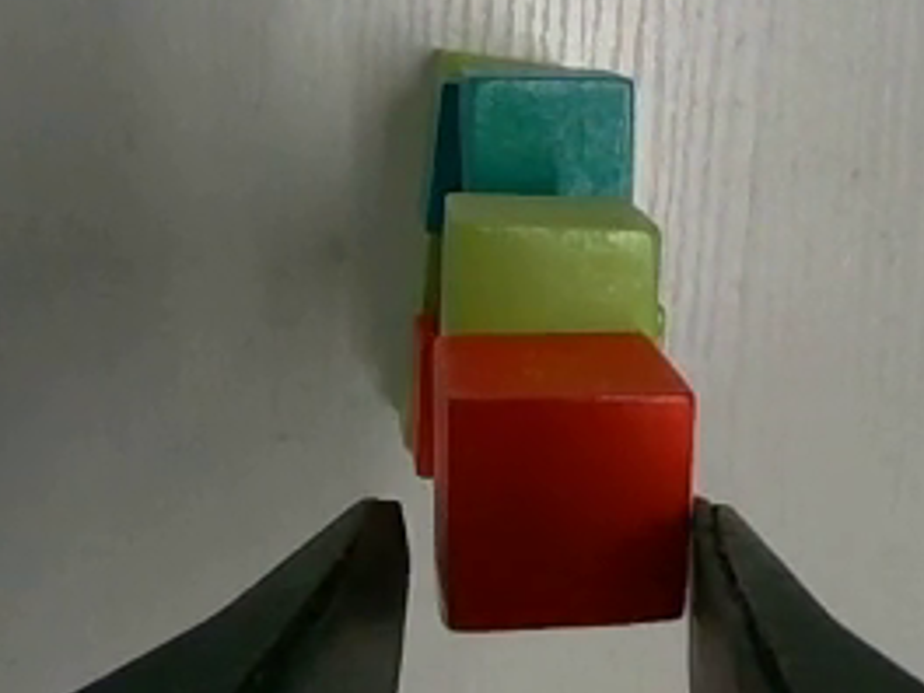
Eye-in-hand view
> Tell me if the red cube at pixel column 558, row 432 is wider than 1 centimetre.
yes
> which one closer to camera, the red cube at pixel column 558, row 432 or the teal cube at pixel column 544, row 134?
the red cube
